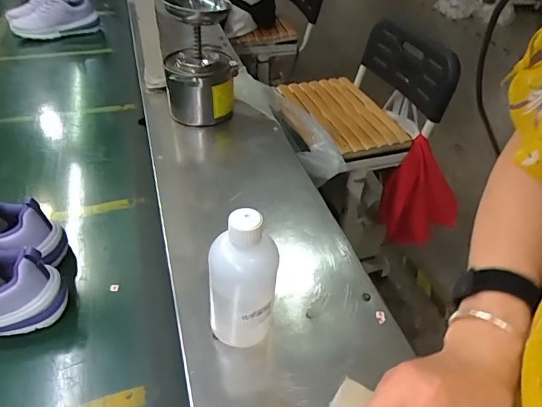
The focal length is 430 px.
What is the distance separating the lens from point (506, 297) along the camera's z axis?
1.035ft

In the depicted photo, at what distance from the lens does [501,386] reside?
0.893 feet

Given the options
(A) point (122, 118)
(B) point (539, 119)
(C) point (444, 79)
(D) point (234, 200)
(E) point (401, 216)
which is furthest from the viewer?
(E) point (401, 216)

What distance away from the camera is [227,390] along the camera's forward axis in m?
0.469

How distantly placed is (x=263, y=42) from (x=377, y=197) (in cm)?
98.0

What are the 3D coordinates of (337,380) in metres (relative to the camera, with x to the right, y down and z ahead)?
(0.074, 0.199, 0.483)

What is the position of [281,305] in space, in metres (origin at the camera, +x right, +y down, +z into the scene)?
(0.013, 0.133, 0.563)

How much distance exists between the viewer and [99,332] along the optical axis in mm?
570

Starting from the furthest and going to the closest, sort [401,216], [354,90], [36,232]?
[354,90], [401,216], [36,232]

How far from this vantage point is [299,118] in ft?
3.439

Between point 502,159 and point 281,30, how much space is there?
69.35 inches

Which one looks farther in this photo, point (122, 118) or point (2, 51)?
point (2, 51)

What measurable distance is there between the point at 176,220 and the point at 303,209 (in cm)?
21.3

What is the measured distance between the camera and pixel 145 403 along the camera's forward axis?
0.492 m

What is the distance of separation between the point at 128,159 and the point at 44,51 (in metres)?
0.682

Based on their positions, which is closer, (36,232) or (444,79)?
(36,232)

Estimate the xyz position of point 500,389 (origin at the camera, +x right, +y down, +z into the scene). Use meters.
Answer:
(0.144, 0.117, 0.270)

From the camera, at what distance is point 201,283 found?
57.0 cm

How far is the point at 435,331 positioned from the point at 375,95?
77.1cm

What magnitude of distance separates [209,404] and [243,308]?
10.7 centimetres

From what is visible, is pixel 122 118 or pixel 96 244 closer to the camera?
pixel 96 244

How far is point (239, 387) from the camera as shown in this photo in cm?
47.3

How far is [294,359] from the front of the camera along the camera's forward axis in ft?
1.651
